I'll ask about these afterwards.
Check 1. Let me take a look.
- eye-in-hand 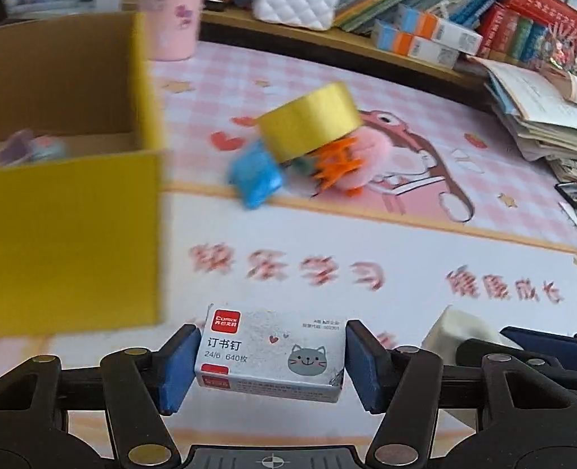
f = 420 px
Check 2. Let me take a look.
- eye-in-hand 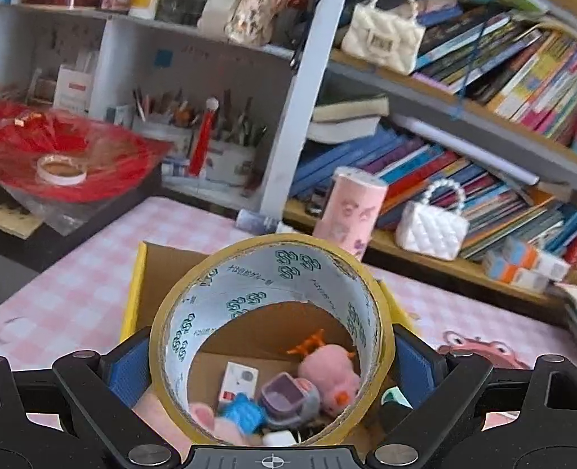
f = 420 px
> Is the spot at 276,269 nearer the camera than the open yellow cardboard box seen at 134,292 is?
Yes.
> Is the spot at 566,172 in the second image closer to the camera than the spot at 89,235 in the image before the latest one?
No.
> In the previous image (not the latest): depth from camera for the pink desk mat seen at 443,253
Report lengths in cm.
34.2 cm.
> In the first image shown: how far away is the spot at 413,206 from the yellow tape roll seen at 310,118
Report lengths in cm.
13.5 cm.
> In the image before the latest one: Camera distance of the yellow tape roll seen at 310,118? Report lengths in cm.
31.7 cm.
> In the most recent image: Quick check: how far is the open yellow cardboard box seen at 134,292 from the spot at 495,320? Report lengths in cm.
63.3 cm.
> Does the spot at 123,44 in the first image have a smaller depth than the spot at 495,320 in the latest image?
Yes.
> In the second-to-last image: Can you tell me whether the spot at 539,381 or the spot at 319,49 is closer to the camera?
The spot at 539,381.
